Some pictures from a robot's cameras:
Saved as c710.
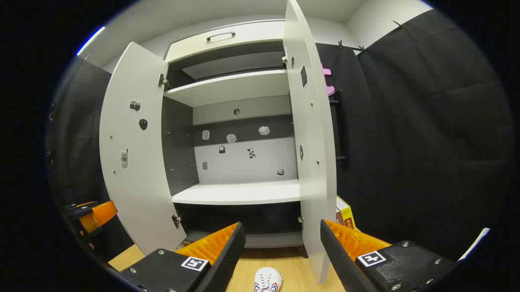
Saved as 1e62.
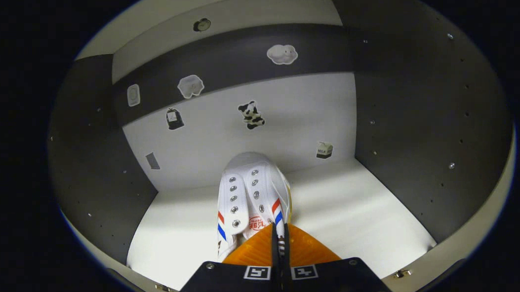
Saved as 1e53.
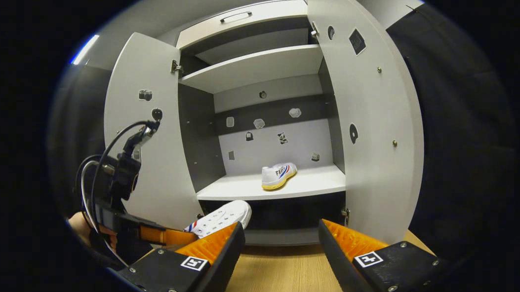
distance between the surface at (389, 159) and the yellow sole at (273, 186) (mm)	350
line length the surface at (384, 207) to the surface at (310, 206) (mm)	599
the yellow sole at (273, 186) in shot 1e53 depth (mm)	455
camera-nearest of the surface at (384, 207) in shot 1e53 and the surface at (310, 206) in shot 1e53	surface at (384, 207) in shot 1e53
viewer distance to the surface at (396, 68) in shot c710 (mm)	647
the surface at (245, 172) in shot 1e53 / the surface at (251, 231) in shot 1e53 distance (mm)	322
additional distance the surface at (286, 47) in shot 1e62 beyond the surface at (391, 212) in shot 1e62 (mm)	74
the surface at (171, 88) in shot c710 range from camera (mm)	584
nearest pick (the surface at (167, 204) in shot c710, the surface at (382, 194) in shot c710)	surface at (167, 204) in shot c710
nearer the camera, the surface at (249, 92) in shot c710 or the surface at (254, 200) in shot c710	surface at (254, 200) in shot c710
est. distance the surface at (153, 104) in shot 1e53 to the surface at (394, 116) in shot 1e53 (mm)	535
